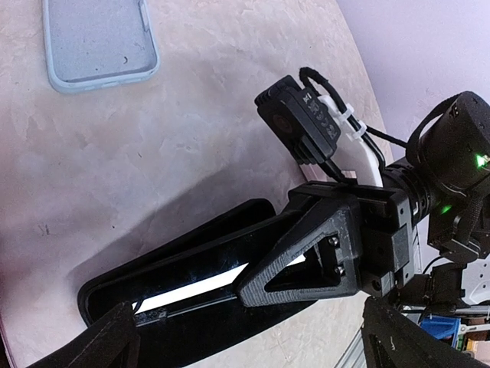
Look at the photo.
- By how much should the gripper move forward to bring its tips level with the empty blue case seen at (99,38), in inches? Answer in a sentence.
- Along the gripper's pointing direction, the empty blue case seen at (99,38) lies ahead of the fingertips by 4.4in.
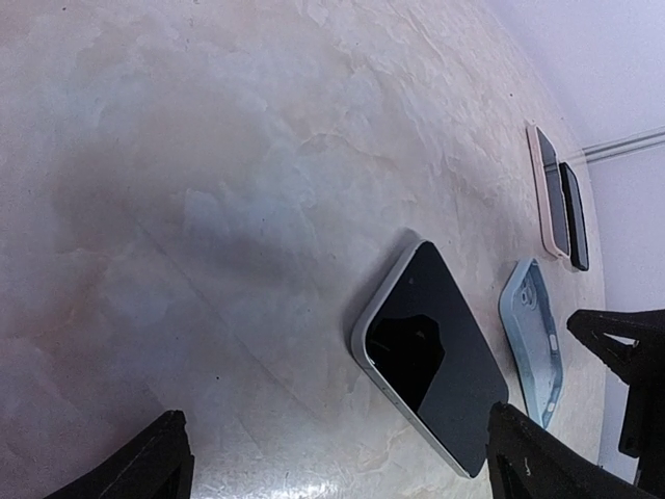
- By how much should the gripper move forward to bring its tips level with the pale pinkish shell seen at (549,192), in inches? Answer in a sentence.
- Along the gripper's pointing direction, the pale pinkish shell seen at (549,192) lies ahead of the fingertips by 10.7in.
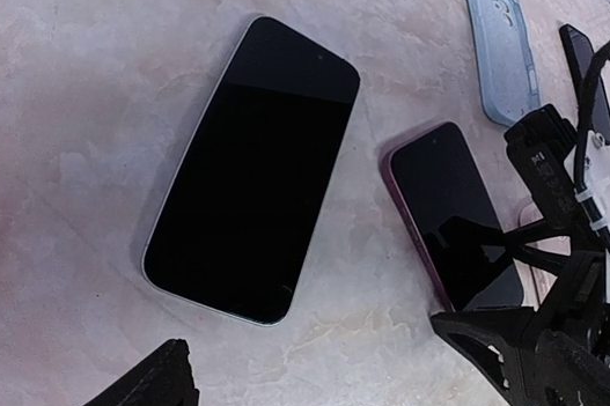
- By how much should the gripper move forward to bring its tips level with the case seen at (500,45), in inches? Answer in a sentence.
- Along the gripper's pointing direction, the case seen at (500,45) lies ahead of the fingertips by 11.3in.
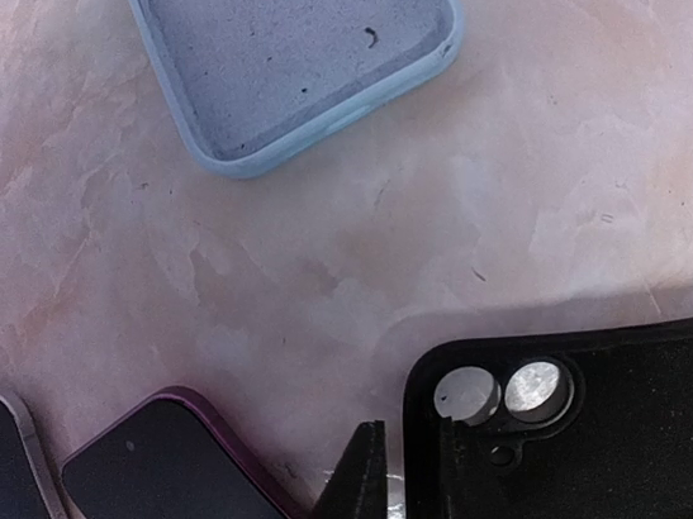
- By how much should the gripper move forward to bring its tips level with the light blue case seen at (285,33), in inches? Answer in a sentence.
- Along the gripper's pointing direction, the light blue case seen at (285,33) lies ahead of the fingertips by 2.2in.
